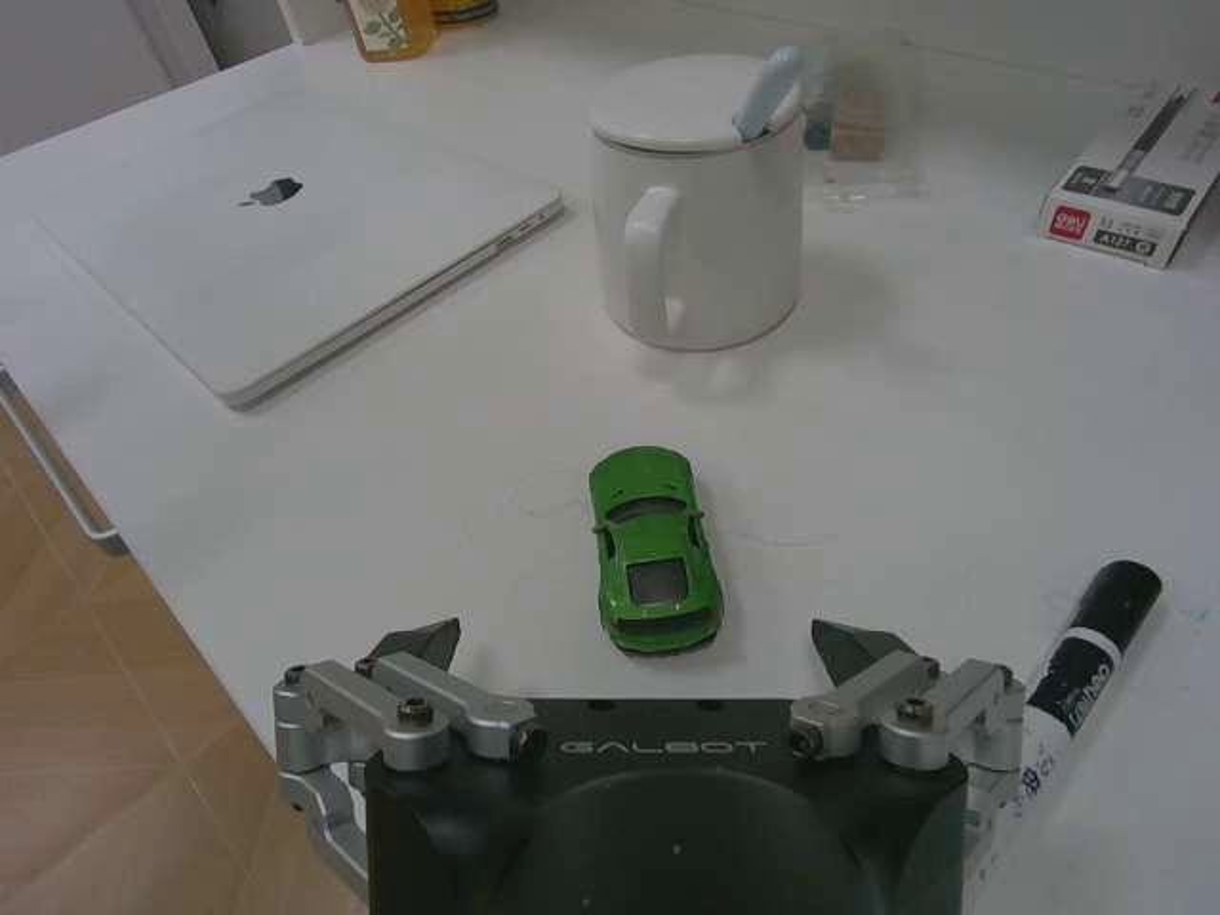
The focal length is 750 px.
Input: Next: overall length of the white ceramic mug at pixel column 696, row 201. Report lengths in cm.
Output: 12.1
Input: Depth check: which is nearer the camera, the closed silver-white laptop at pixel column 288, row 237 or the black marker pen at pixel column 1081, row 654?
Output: black marker pen
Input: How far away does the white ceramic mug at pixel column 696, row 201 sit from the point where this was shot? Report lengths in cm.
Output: 27.5
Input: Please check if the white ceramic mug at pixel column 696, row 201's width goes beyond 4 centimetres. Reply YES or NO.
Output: YES
